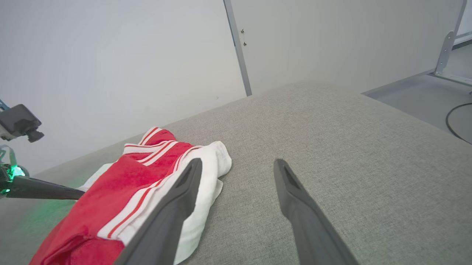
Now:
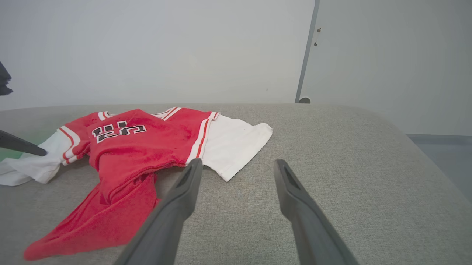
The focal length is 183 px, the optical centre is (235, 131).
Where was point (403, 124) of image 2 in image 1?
[353, 86]
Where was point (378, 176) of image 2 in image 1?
[318, 125]
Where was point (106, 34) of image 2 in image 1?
[44, 96]
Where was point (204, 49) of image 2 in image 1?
[143, 80]
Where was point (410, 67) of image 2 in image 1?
[334, 34]
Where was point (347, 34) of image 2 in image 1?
[267, 25]
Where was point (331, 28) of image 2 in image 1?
[251, 25]
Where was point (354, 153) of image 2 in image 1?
[294, 115]
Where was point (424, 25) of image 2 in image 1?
out of view
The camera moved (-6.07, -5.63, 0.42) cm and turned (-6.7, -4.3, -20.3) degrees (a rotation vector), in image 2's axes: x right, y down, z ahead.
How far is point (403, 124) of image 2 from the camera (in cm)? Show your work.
In image 1: (353, 86)
Lens distortion: too large to triangulate
Estimated depth ≈ 72.1 cm
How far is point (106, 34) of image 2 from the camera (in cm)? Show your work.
In image 1: (44, 96)
Lens distortion: too large to triangulate
Estimated depth ≈ 49.7 cm
